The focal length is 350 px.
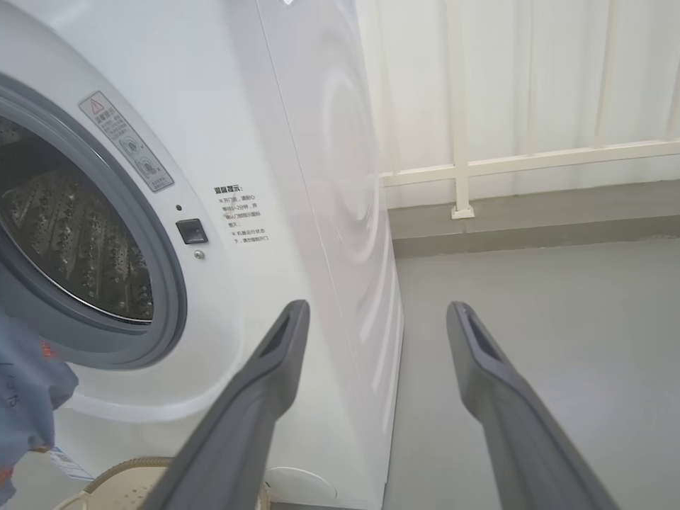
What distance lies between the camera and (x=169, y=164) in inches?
11.60

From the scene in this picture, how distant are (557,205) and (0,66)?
129.1 cm

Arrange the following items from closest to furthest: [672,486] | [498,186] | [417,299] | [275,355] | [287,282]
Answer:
[275,355], [287,282], [672,486], [417,299], [498,186]

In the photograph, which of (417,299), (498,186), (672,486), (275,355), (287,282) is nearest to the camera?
(275,355)

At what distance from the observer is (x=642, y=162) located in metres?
1.089

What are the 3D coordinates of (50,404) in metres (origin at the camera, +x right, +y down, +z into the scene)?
(-0.248, 0.128, 0.299)

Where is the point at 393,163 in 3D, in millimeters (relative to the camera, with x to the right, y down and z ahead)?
(177, -309, 1197)

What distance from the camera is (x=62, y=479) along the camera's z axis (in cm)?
69.1

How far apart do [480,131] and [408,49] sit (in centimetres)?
33.0

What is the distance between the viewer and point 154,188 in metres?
0.310

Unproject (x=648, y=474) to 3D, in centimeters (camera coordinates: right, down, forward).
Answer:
(45.8, 32.6, 44.8)

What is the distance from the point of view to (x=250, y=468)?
0.063 metres

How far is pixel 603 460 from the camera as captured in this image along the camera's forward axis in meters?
0.483

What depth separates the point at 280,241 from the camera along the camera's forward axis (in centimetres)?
28.2

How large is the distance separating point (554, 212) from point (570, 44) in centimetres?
46.8

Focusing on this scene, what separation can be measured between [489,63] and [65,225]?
1.122m

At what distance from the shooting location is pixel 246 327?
0.339 metres

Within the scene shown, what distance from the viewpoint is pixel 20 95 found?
295mm

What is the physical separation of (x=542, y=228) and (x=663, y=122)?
1.507ft

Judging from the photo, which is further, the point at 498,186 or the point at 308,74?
the point at 498,186

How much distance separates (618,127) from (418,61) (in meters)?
0.630

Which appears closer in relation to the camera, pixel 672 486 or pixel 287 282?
pixel 287 282
